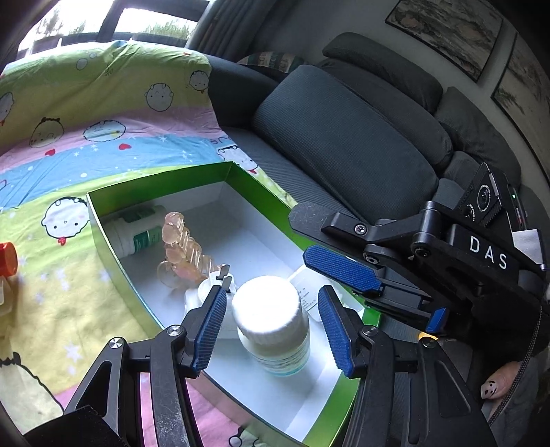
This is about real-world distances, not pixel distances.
Next, the distance between point 315,406 and point 383,84. No need to be exact. Tell me briefly.
From point 315,406 to point 383,84 it is 0.99 meters.

Please compute the straight-line distance between point 294,366 and point 323,142. No need to be exact. Answer in a sentence.
A string stretched from point 294,366 to point 323,142 would measure 0.62 meters.

Which of the two, point 315,406 or point 268,286, is further from the camera? Answer in a sentence.
Measured from the camera, the farther of point 315,406 and point 268,286 is point 315,406.

camera to point 111,168 distance pls
No need to be exact. Tell me briefly.
Looking through the camera, point 111,168 is about 0.25 meters away.

Camera-wise, point 294,366 or point 383,84, which is closer? Answer in a sentence.
The nearer to the camera, of point 294,366 and point 383,84, is point 294,366.

How far away does point 323,142 sit from the point where this was shot? No need to be exact. Tell me briefly.
The depth of point 323,142 is 0.61 meters.

Depth to point 156,144, please. No need to be exact. Tell me briefly.
The depth of point 156,144 is 0.35 meters.

